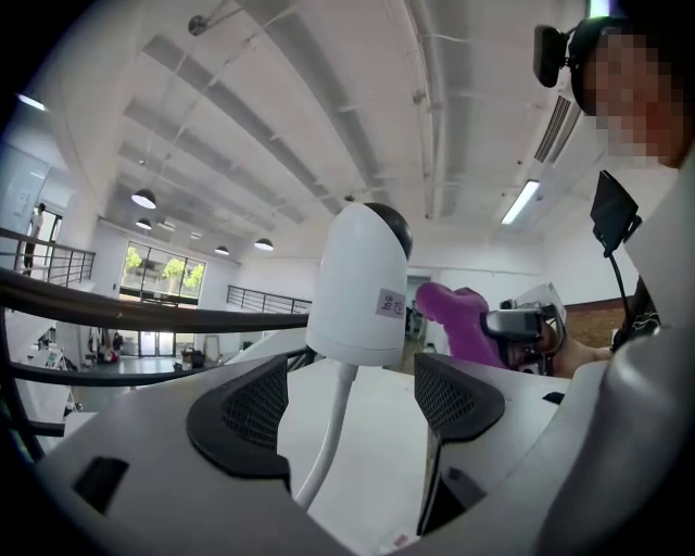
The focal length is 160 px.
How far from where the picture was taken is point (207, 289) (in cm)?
577.9

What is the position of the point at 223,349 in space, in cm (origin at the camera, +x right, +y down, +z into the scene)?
(-631.7, 347.7, 633.6)

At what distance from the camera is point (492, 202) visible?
285.1 cm

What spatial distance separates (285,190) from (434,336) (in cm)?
631.6

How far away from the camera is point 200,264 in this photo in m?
5.44

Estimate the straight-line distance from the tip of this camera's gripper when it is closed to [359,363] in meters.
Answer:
0.01

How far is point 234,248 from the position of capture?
6592mm

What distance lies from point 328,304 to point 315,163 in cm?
406.3

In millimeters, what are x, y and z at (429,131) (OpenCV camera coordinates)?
(1054, -2043, 1740)

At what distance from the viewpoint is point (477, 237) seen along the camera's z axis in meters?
3.56

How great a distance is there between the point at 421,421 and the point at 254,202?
6.04 m

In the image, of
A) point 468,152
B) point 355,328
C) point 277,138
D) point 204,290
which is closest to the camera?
point 355,328

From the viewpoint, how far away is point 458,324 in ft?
0.48

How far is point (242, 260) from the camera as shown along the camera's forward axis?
7.12m

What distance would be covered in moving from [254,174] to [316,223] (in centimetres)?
265.5

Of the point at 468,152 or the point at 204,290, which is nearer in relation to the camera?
the point at 468,152

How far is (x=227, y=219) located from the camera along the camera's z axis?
5299 millimetres

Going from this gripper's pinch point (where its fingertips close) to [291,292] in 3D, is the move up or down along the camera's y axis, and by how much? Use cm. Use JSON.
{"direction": "down", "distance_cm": 50.7}

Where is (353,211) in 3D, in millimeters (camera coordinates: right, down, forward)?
(-1, -54, 130)

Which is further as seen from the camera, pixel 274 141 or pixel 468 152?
pixel 274 141

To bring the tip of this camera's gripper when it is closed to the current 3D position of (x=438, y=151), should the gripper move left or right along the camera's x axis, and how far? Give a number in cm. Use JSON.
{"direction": "right", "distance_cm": 128.6}

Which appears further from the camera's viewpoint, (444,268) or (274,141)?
(444,268)

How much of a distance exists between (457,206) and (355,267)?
4498 millimetres

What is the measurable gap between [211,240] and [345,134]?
6911 millimetres

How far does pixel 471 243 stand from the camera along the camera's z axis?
360.0cm

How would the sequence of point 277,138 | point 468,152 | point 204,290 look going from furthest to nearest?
1. point 204,290
2. point 277,138
3. point 468,152

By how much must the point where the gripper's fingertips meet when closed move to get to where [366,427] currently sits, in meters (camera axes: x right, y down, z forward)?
(0.032, 0.445, 0.322)
